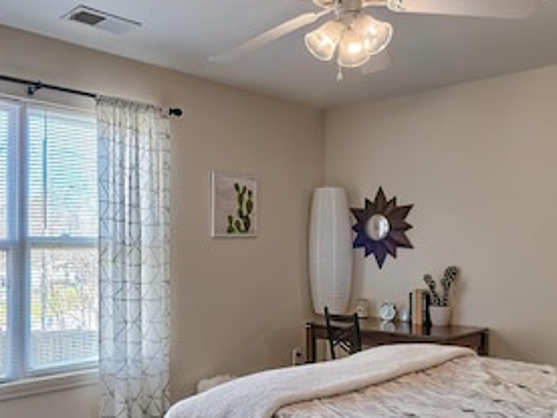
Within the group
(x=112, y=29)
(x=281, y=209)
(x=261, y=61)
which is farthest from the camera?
(x=281, y=209)

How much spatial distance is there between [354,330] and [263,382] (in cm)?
192

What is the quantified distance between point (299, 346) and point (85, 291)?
6.51 ft

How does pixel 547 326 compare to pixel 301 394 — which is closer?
pixel 301 394

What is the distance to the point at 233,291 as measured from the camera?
14.0ft

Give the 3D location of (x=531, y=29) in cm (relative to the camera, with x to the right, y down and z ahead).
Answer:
(128, -92, 335)

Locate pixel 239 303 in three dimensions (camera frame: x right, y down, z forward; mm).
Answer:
(-292, 675, 4309)

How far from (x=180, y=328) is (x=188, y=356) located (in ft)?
0.65

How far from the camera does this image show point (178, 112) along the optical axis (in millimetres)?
3861

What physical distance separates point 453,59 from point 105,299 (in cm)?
250

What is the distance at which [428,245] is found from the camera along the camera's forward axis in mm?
4504

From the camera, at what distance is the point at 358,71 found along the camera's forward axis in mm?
3957

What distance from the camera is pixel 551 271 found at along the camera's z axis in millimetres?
3993

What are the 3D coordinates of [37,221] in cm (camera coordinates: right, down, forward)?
(-130, 7, 318)

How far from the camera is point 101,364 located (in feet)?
11.0

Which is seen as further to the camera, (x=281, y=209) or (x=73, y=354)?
(x=281, y=209)

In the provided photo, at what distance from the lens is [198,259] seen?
402 centimetres

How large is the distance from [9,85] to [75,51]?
0.48m

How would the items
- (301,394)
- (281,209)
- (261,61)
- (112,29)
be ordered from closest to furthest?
(301,394), (112,29), (261,61), (281,209)

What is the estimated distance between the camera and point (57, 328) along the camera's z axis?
324cm

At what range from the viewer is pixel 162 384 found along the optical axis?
3.61 m

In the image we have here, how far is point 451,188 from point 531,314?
3.19 ft
